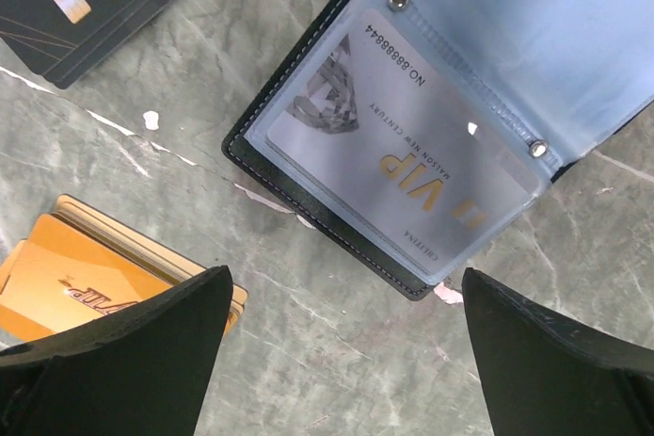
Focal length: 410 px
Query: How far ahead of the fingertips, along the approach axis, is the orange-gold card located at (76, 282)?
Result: approximately 0.3 inches
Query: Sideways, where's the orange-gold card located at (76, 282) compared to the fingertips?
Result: left: 4.6 inches
